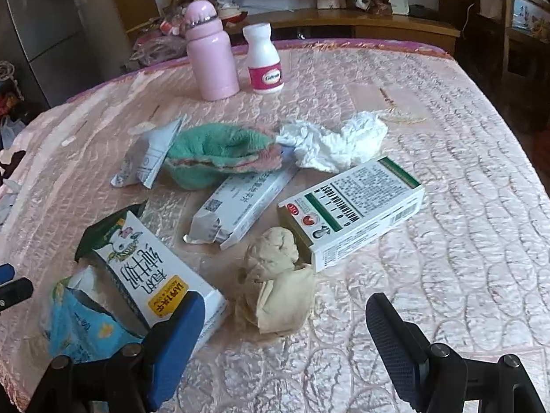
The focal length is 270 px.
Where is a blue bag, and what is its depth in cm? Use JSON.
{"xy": [80, 326], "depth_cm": 13.7}
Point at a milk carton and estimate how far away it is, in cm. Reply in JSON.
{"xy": [155, 273], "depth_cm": 15.7}
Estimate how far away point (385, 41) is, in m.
0.536
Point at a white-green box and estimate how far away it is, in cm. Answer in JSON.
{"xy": [353, 211], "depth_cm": 18.0}
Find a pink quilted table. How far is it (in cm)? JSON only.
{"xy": [455, 220], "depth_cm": 19.5}
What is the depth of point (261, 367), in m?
0.150
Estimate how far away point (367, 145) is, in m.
0.239
